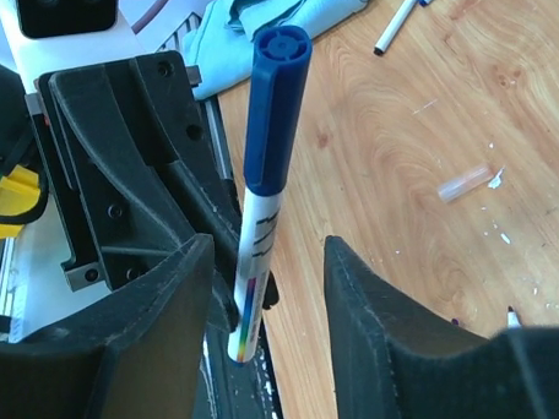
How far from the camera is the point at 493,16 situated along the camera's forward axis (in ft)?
1.216

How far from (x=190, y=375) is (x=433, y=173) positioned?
0.290 metres

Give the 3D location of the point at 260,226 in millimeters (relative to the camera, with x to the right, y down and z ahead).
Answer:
(-5, 4, 130)

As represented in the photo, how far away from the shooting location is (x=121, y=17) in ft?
0.740

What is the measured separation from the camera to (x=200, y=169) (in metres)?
0.194

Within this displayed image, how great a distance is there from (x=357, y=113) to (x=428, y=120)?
0.076m

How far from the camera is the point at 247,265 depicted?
0.144 m

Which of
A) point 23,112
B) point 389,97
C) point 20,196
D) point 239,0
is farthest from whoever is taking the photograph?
point 20,196

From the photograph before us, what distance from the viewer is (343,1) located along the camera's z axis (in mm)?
467

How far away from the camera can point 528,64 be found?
337mm

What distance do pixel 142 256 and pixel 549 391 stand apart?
190mm

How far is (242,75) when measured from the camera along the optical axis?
0.570m

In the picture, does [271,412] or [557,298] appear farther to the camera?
[271,412]

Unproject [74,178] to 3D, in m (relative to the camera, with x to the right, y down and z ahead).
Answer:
(-0.089, -0.014, 0.207)

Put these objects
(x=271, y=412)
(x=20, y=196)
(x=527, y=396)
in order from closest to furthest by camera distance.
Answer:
(x=527, y=396) < (x=271, y=412) < (x=20, y=196)

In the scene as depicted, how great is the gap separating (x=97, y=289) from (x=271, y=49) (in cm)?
61.4

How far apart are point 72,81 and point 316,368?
0.908 ft

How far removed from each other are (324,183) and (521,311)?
200 millimetres

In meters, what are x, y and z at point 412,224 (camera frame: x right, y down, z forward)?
(0.100, 0.011, 0.359)

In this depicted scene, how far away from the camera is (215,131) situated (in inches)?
23.06

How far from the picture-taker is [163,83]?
0.204 meters

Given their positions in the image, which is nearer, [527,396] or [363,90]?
[527,396]

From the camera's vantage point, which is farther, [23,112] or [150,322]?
[23,112]
